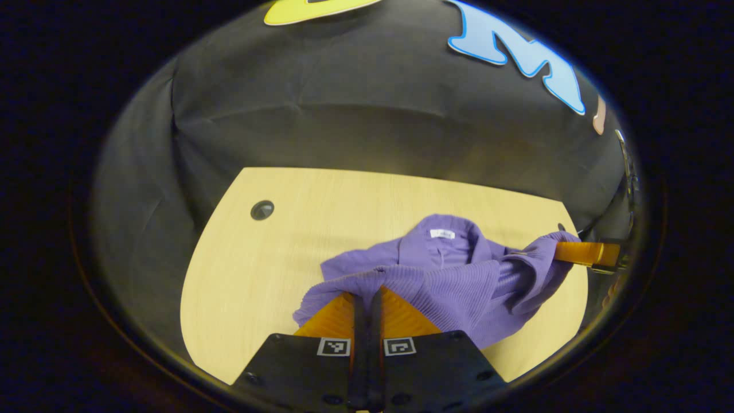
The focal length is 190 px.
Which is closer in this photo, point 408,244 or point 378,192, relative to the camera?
point 408,244

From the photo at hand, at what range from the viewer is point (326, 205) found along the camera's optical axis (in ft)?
1.289

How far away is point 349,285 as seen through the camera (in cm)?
13.7

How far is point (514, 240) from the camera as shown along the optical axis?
34.3cm

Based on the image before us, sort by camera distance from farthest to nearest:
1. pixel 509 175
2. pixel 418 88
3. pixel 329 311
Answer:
pixel 509 175
pixel 418 88
pixel 329 311

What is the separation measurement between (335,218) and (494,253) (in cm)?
34.0

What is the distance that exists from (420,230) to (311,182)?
0.941 ft

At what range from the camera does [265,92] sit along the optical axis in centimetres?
31.6

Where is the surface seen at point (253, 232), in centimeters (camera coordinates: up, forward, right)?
(-4.9, 33.4, -24.1)

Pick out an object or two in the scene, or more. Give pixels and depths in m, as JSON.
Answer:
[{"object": "desk", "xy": [241, 269], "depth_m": 0.275}]

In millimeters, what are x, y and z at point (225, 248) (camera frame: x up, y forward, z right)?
(-87, 300, -303)

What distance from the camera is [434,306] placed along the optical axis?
133 millimetres

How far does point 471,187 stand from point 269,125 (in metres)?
0.596

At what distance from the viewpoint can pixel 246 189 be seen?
413 mm

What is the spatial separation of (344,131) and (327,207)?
212mm

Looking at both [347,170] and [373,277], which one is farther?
[347,170]

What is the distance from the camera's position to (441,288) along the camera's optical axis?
152mm

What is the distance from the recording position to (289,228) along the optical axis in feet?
1.146
